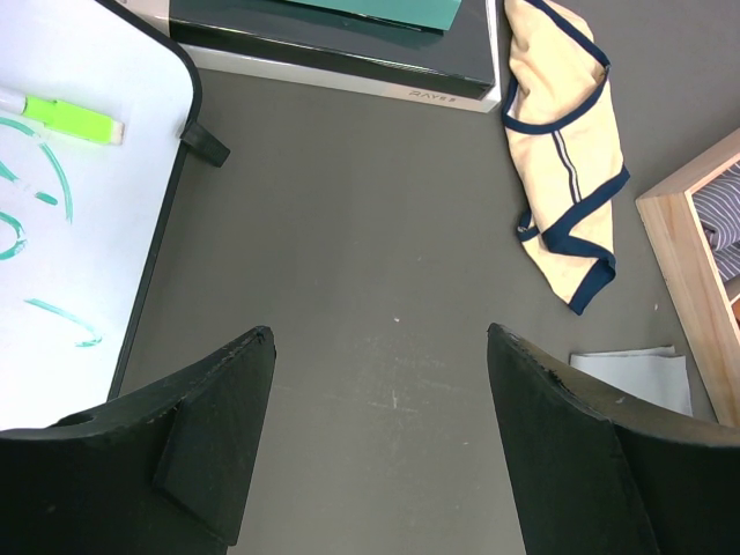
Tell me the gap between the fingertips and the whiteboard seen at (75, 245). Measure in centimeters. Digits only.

17.3

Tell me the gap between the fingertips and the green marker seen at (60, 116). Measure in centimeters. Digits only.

17.9

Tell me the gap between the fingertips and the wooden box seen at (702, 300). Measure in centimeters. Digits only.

40.5

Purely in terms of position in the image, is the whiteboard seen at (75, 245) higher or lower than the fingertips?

higher

